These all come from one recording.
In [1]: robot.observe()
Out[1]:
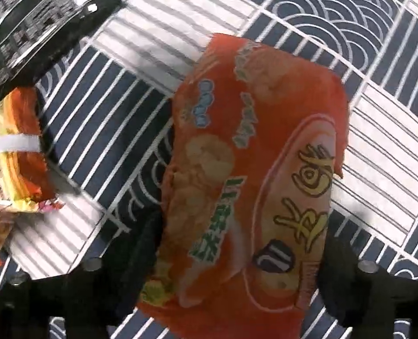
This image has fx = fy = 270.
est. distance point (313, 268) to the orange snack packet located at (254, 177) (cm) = 4
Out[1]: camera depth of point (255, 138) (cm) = 10
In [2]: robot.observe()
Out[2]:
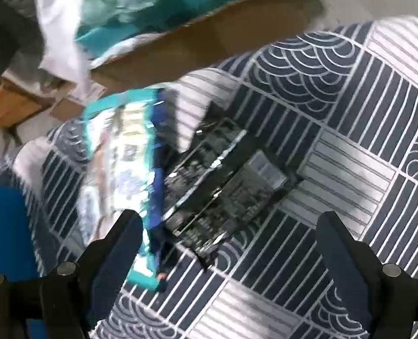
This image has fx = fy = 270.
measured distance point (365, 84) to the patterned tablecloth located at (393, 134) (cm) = 5
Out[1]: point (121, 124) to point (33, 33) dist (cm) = 8
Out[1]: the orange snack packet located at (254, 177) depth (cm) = 10
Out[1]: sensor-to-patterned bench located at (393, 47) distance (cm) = 13
